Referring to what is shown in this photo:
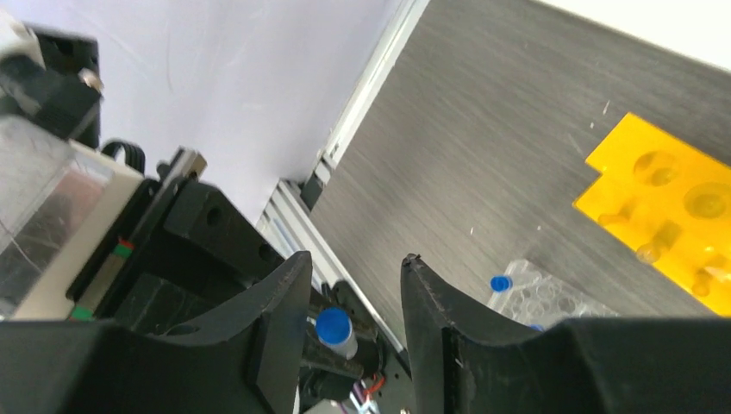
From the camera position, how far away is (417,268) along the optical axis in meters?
0.116

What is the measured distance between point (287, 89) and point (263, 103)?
4.0 cm

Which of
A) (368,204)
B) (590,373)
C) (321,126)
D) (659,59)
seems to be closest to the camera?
(590,373)

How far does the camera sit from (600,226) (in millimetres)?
322

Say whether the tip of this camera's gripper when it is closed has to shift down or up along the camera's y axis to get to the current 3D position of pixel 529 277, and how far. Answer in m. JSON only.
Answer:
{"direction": "down", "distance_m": 0.045}

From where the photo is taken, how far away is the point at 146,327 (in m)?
0.122

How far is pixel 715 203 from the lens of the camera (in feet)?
0.683

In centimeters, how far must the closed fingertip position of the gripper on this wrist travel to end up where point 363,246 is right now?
36.3

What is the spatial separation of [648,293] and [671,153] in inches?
5.37

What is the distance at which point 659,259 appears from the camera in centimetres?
28.3

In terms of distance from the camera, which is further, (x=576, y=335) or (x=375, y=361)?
(x=375, y=361)

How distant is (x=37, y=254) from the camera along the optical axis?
110 millimetres

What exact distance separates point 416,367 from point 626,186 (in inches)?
8.43

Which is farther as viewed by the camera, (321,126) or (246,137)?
(321,126)

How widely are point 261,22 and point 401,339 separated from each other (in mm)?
422

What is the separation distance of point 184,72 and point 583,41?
420 millimetres

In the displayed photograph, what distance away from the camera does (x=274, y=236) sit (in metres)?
0.653

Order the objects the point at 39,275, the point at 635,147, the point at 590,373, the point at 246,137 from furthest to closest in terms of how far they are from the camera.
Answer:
1. the point at 246,137
2. the point at 635,147
3. the point at 39,275
4. the point at 590,373

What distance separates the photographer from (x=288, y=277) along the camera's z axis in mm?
108

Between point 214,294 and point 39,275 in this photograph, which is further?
point 214,294

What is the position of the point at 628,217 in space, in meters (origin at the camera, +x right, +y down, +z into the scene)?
(0.214, 0.005, 0.295)

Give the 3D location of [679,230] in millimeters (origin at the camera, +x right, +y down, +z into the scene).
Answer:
(236, 14, 273)

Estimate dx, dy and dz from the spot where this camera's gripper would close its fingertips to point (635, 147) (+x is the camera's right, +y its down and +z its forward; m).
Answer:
(0.176, -0.059, 0.083)

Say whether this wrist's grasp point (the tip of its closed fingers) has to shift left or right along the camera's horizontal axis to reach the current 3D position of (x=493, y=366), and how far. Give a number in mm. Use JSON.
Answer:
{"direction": "right", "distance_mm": 20}

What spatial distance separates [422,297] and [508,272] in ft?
1.026

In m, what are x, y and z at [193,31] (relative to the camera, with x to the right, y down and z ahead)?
(-0.185, -0.199, 0.409)

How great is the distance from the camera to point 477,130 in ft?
1.317
